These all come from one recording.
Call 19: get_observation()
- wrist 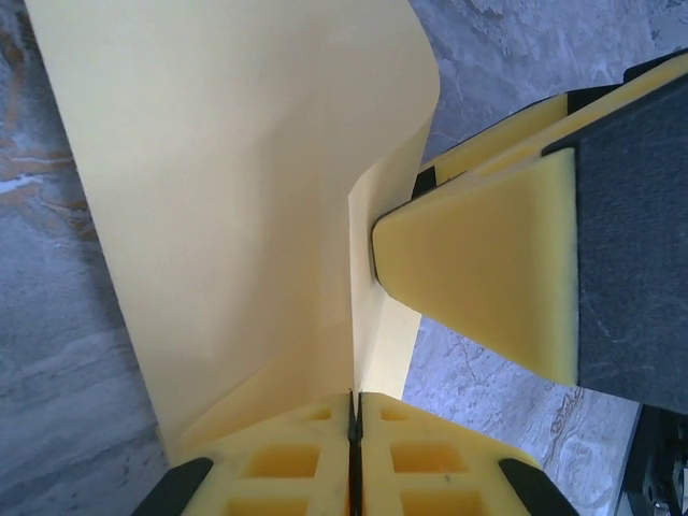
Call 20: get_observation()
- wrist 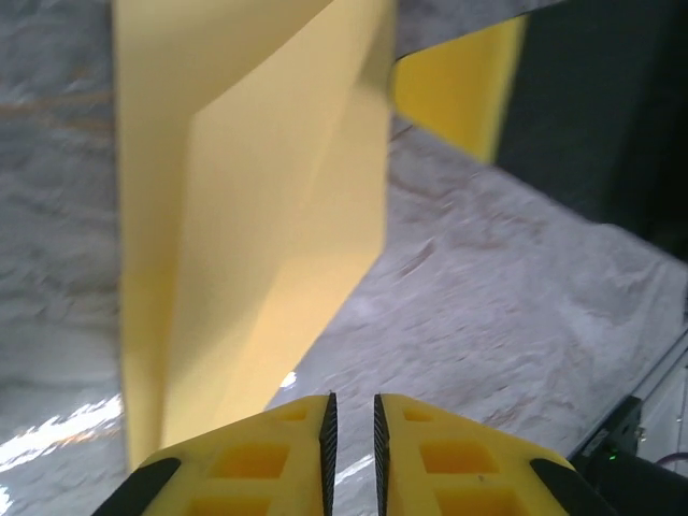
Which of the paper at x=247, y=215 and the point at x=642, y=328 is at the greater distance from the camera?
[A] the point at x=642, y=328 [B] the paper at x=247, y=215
[A]
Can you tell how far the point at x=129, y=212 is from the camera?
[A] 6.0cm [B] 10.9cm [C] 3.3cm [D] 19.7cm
[B]
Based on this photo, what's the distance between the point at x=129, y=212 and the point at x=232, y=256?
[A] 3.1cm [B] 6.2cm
[A]
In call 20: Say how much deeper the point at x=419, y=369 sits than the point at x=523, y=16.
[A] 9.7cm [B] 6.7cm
[A]
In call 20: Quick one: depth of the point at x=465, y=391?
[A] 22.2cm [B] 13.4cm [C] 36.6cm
[A]
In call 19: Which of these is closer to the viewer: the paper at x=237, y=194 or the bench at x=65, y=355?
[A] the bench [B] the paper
[A]
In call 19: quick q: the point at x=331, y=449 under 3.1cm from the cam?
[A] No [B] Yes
[A]
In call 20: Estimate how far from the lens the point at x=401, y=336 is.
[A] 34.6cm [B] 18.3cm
[B]
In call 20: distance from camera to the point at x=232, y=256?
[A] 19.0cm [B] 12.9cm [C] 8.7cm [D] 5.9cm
[B]
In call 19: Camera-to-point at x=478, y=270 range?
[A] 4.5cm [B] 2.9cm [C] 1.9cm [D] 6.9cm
[D]
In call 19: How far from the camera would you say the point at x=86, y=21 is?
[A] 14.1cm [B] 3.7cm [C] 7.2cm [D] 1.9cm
[C]
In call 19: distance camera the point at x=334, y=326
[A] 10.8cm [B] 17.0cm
[A]
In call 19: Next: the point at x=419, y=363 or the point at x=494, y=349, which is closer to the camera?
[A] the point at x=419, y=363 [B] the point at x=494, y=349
[B]
